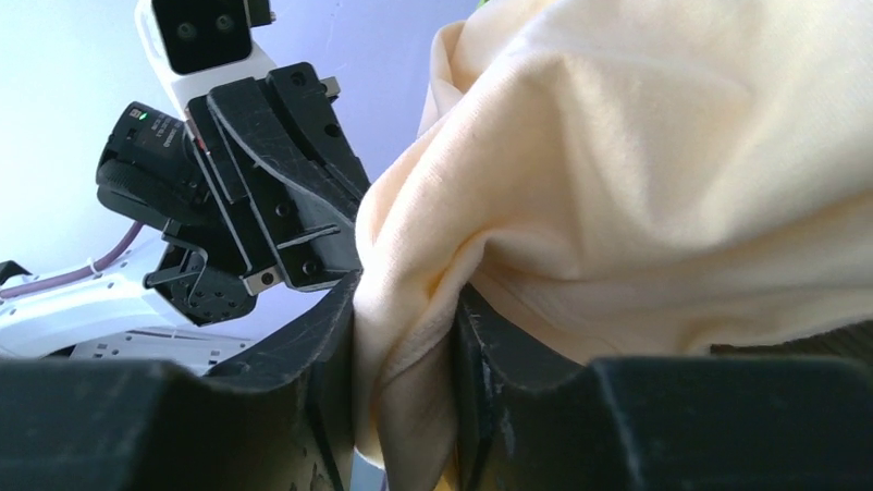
Robot, is the garment at pixel 630,178 under 20 centimetres from your finger tips?
yes
